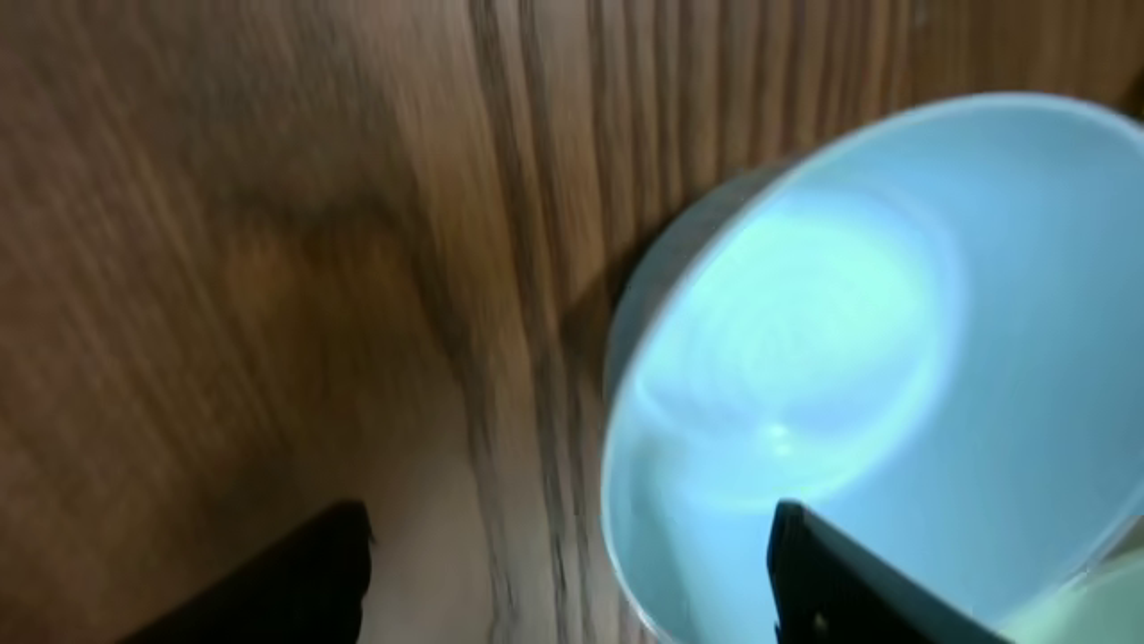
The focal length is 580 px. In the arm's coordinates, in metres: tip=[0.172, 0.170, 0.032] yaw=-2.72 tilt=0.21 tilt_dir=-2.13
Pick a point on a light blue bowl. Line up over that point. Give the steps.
Light blue bowl: pixel (857, 322)
Spot straight below the gripper: (534, 397)
Offset right in the image: about 0.084 m
Offset up in the image: about 0.015 m
Image right, in the arm's axes = (cos(yaw), sin(yaw)) = (cos(-2.72), sin(-2.72)) = (-0.912, -0.409)
Image up, in the arm's axes = (-sin(yaw), cos(yaw)) = (0.409, -0.912)
Move = offset right * image right + offset up * image up = 0.084 * (-0.912, -0.409) + 0.015 * (0.409, -0.912) = (-0.070, -0.048) m
New position = tip + move = (0.172, 0.170) + (-0.070, -0.048) = (0.102, 0.122) m
Length of the move = sqrt((-0.070)^2 + (-0.048)^2) = 0.085 m
Lined up already (within 0.02 m)? 0.085 >= 0.02, so no
